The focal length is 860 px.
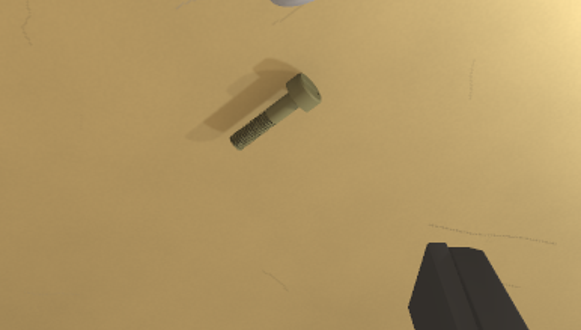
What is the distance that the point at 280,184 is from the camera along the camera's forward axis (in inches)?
7.99

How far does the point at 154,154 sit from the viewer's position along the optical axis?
0.191m

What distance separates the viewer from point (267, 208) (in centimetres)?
20.7

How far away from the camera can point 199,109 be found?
0.185 m

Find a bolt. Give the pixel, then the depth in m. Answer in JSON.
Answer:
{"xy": [279, 110], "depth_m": 0.182}

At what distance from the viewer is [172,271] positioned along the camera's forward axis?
8.52 inches

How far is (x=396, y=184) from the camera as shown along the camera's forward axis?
0.209 m
